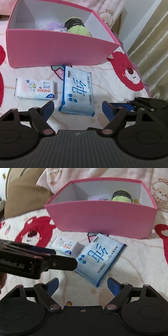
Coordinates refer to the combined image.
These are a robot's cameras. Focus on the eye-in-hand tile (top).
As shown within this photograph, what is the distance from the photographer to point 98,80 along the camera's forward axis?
0.300m

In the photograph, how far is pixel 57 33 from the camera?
0.157 meters

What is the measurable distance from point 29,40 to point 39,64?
0.082 m

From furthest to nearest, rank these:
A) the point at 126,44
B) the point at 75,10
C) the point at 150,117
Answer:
the point at 126,44, the point at 75,10, the point at 150,117

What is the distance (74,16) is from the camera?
0.323 meters

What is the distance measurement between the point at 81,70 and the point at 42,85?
0.119 meters

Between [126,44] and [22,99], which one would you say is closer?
[22,99]

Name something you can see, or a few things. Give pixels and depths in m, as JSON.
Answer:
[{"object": "wipes", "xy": [78, 90], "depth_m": 0.232}, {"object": "box", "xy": [56, 50], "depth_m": 0.197}]

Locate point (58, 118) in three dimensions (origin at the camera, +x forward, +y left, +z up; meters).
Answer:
(0.196, 0.051, -0.071)

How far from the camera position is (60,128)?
0.609 feet

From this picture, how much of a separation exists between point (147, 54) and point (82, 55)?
64.8 centimetres

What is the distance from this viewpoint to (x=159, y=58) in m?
0.572

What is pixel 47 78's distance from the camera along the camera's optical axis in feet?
0.743

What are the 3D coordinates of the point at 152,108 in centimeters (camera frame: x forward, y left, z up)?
(15.4, -12.9, -4.8)

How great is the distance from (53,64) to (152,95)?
734 millimetres

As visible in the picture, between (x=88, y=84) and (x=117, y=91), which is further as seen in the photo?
(x=117, y=91)

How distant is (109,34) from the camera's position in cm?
28.7

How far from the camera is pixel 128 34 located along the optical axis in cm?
85.9
